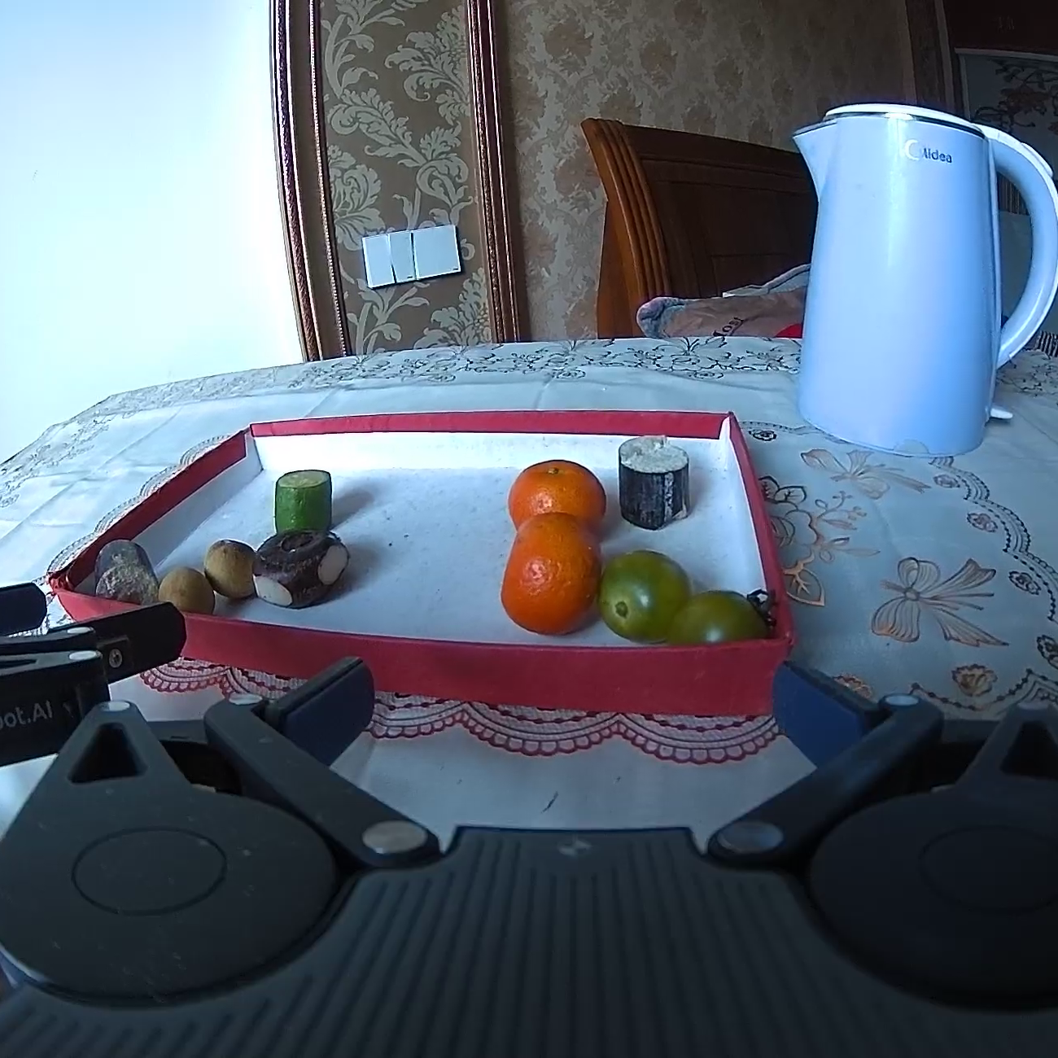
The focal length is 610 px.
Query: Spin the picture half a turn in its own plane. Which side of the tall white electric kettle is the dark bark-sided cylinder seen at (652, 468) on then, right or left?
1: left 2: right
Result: 2
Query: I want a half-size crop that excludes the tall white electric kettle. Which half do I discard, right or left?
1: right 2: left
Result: 1
